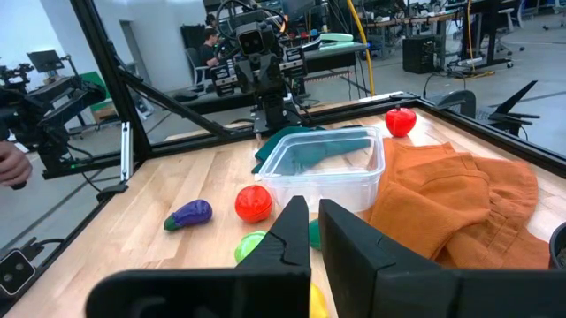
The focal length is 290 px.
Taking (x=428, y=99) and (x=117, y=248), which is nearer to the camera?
(x=117, y=248)

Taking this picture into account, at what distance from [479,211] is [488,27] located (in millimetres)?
4718

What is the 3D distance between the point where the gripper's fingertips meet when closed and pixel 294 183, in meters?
0.252

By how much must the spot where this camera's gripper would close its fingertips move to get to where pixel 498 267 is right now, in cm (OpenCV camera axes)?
(18.4, 7.6, 14.8)

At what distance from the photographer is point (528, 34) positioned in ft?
15.814

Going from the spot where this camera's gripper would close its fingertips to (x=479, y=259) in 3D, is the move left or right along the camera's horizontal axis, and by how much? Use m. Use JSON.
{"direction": "right", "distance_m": 0.164}

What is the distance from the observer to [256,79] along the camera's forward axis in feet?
1.747

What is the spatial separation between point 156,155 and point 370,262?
78.3 centimetres

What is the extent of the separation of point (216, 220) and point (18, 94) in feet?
2.061

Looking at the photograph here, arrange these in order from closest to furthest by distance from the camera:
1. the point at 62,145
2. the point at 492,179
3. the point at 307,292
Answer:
1. the point at 307,292
2. the point at 492,179
3. the point at 62,145

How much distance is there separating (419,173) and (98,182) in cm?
79.9

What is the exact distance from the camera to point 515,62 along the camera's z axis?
4.056 metres

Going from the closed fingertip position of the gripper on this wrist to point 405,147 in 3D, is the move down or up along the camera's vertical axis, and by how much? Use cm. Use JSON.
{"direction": "up", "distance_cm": 4.6}

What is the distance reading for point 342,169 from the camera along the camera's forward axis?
1.695 ft

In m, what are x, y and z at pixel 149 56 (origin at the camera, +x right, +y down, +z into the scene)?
(-2.138, -1.704, 4.656)

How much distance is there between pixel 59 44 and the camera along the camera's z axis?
3.797 meters

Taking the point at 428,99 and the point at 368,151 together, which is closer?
the point at 368,151

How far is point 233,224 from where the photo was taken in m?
0.423

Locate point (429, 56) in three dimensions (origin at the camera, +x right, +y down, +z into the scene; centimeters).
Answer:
(210.5, -149.3, 407.5)

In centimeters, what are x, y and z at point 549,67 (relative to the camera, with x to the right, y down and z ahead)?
(330.4, -116.4, 353.1)

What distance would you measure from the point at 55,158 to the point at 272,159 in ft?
2.183

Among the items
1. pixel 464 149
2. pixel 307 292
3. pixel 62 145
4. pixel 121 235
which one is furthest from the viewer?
pixel 62 145

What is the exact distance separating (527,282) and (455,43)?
201.57 inches

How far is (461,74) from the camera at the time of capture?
384.4cm

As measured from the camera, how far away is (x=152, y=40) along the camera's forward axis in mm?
4568

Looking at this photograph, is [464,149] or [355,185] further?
[464,149]

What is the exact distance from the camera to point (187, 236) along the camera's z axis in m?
0.419
